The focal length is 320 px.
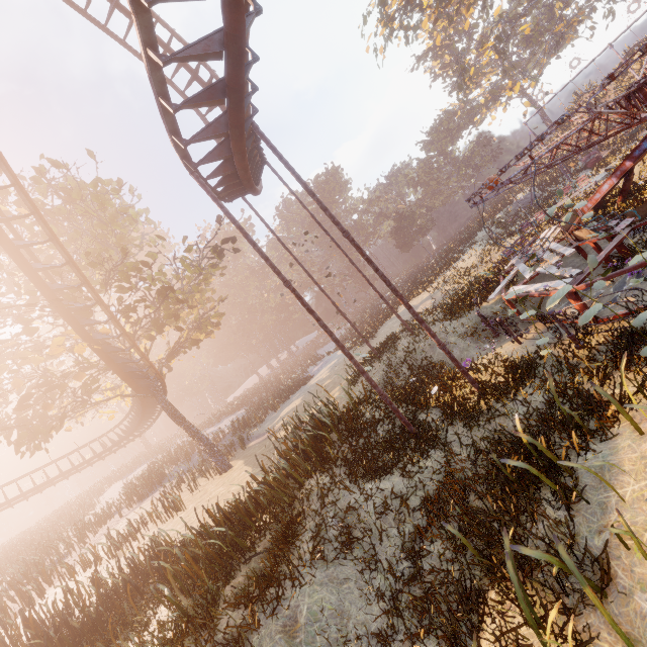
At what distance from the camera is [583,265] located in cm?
1084

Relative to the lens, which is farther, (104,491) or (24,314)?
(104,491)

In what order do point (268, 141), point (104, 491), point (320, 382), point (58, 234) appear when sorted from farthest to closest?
point (104, 491), point (320, 382), point (58, 234), point (268, 141)

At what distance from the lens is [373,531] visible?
646 centimetres

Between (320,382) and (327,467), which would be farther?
(320,382)

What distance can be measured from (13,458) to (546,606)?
9371 cm

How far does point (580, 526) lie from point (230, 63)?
29.1 ft

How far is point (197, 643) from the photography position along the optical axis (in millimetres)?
5625

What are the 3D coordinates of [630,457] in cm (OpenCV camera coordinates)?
(426, 186, 449)

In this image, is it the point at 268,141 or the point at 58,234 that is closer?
the point at 268,141

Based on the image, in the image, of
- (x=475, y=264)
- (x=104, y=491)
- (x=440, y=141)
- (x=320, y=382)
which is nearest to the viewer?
(x=475, y=264)

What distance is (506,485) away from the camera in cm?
541

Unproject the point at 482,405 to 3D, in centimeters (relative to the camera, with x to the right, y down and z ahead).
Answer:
(401, 208, 815)

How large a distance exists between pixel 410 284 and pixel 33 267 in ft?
102

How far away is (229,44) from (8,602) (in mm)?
26616

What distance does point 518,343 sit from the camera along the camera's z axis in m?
9.56

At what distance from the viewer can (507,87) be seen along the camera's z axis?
49.1 meters

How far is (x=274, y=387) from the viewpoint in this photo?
152 ft

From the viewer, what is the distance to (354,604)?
5.54 meters

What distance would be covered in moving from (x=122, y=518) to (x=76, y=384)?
28231 mm

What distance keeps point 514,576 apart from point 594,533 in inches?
51.9

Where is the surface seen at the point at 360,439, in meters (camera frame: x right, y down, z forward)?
(1.09, 3.42, 9.57)

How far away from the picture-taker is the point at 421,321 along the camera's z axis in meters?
8.76
